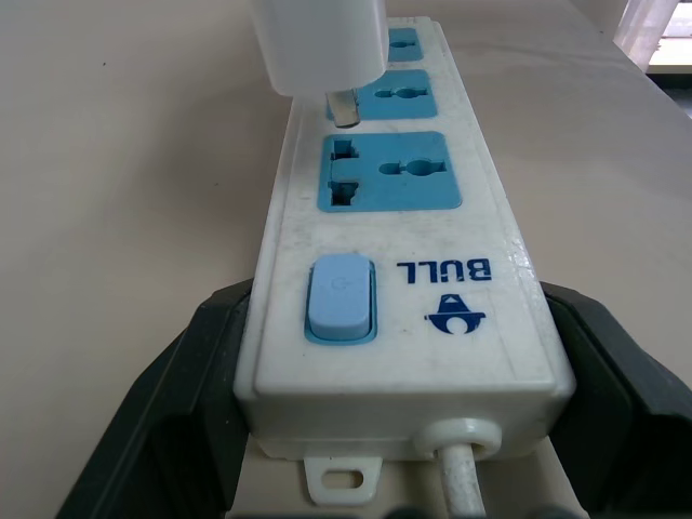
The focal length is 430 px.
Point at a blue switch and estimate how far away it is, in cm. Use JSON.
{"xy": [341, 296], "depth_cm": 7.6}
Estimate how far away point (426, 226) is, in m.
0.092
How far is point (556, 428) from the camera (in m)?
0.075
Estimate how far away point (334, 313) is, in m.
0.074
